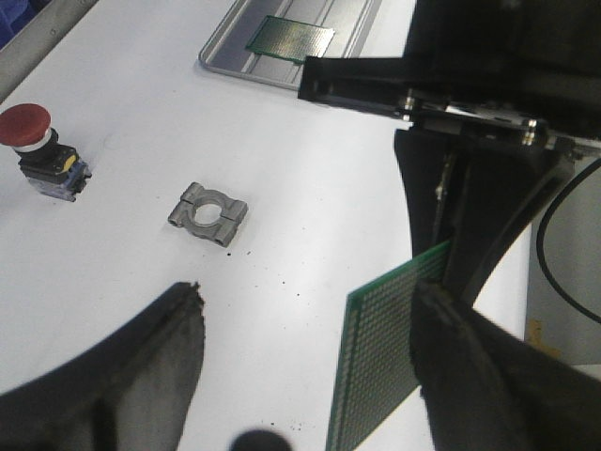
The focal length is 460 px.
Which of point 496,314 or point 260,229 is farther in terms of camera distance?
point 260,229

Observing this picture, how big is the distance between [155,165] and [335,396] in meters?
0.318

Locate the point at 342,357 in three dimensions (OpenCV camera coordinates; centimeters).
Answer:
(1.1, 4.0, 12.2)

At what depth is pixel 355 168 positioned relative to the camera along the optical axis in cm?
39.4

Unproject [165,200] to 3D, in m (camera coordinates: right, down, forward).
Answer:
(-0.112, -0.003, 0.380)

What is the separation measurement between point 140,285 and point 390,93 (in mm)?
247

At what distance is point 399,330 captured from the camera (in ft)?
0.466

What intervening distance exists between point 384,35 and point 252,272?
11.86 inches

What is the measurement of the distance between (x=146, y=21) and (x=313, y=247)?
0.338 meters

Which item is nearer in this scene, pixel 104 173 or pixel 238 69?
pixel 104 173

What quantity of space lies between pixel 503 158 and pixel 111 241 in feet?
1.003

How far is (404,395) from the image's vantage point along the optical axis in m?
0.165

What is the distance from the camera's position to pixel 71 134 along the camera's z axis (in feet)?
1.387

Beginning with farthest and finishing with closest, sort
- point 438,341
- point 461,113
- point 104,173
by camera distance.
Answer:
point 104,173 > point 461,113 > point 438,341

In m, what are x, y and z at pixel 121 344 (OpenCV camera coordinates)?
(-0.033, 0.025, 0.084)

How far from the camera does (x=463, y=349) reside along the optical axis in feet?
0.284

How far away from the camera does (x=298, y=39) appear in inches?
19.15

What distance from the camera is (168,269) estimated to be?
0.346 meters

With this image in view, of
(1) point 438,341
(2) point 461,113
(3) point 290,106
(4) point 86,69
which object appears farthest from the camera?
(4) point 86,69

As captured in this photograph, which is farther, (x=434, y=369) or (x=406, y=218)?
(x=406, y=218)

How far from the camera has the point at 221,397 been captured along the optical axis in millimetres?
295

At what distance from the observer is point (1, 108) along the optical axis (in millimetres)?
442

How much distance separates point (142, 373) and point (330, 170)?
0.323 m
